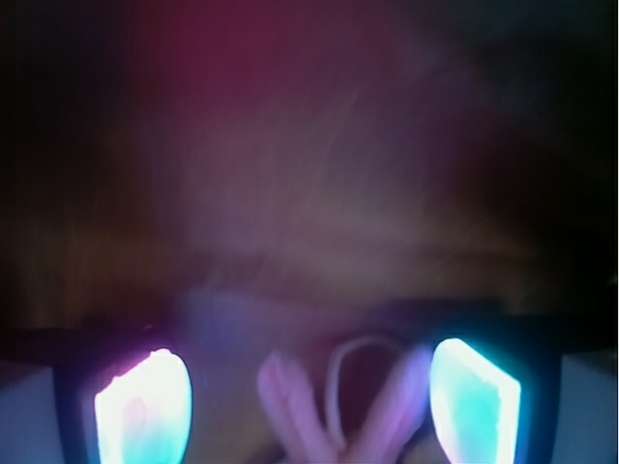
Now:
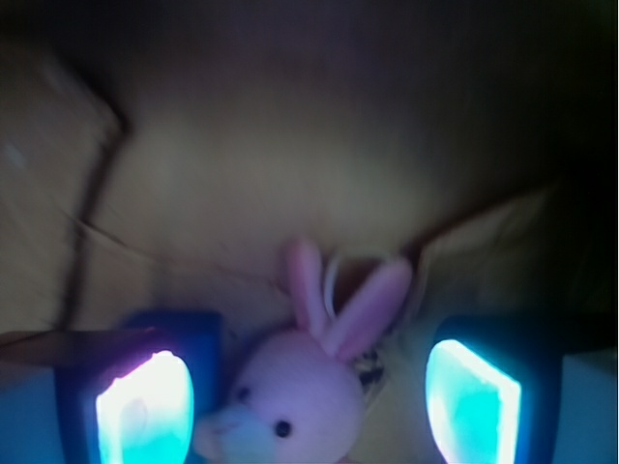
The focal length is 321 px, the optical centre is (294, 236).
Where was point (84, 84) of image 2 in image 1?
out of view
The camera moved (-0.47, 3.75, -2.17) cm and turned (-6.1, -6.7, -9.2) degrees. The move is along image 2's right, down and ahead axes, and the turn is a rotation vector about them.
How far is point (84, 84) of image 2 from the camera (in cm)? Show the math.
Same point in image 1: out of view, so can't triangulate
Depth by eye ≈ 9.2 cm
